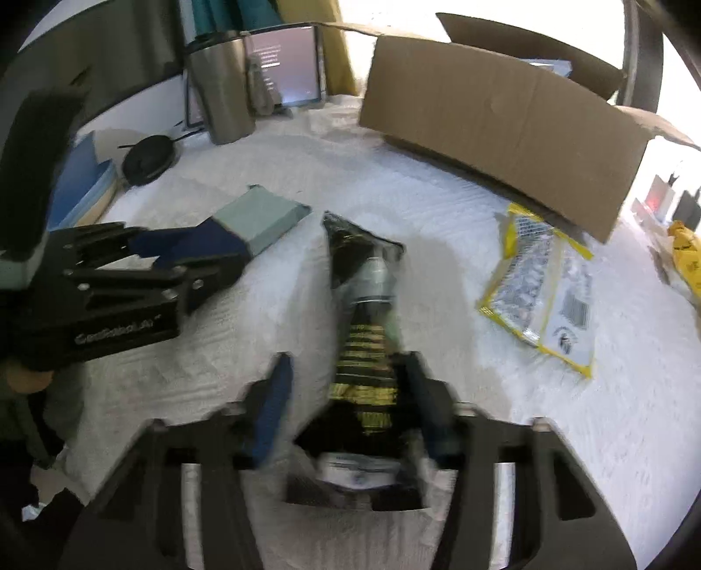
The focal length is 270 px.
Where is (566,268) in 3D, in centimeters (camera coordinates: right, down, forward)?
(13.7, -1.2, 12.8)

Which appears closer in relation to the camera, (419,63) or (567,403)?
(567,403)

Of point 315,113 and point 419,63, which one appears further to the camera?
point 315,113

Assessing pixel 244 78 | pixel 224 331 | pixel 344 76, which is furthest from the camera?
pixel 344 76

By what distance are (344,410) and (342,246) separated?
74 mm

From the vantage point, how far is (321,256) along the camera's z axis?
5.96 inches

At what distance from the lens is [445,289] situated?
0.137 meters

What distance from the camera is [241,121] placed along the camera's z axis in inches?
11.77

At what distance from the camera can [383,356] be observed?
0.323ft

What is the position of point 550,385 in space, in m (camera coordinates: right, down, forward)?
(0.099, 0.048, 0.098)

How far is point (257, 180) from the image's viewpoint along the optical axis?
21.0 cm

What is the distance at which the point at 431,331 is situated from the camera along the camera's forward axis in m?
0.121

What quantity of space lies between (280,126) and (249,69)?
3.98 inches

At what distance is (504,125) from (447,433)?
214 millimetres

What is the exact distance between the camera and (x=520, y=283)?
131mm

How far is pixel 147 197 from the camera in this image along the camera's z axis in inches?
8.08

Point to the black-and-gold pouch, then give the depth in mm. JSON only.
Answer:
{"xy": [366, 316], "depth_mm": 108}
